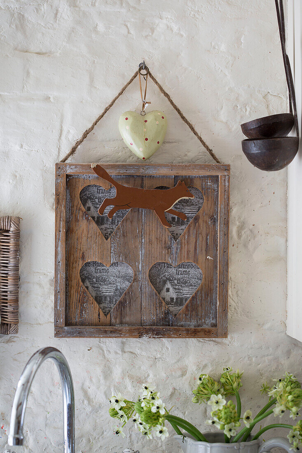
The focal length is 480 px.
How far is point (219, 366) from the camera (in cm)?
114.8
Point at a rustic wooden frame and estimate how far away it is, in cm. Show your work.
Position in the image: (140, 329)
Edge pixels: (54, 335), (228, 167)
Size in pixels = sqrt((228 - 54)^2 + (335 - 167)^2) = 242 px
Physical size ≈ 55.8 cm
Depth = focal length * physical size / size in pixels = 480 * 55.8 / 242 = 110.7 cm
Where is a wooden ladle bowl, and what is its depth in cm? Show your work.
Position in the image: (270, 152)
Edge pixels: (244, 153), (297, 150)
Size in pixels = sqrt((297 - 244)^2 + (153 - 150)^2) = 53 px
Physical size ≈ 11.2 cm
Depth = focal length * physical size / size in pixels = 480 * 11.2 / 53 = 101.4 cm
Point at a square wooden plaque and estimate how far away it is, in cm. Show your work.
Position in the image: (141, 254)
Edge pixels: (55, 265), (227, 244)
Size in pixels = sqrt((227 - 55)^2 + (265 - 244)^2) = 173 px
Physical size ≈ 40.4 cm
Depth = focal length * physical size / size in pixels = 480 * 40.4 / 173 = 112.1 cm
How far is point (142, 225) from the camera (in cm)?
112.5
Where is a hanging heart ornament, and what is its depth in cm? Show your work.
Position in the image: (143, 131)
Edge pixels: (120, 118), (162, 143)
Size in pixels = sqrt((162 - 120)^2 + (143 - 118)^2) = 49 px
Physical size ≈ 11.1 cm
Depth = focal length * physical size / size in pixels = 480 * 11.1 / 49 = 108.7 cm
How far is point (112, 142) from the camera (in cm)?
114.7
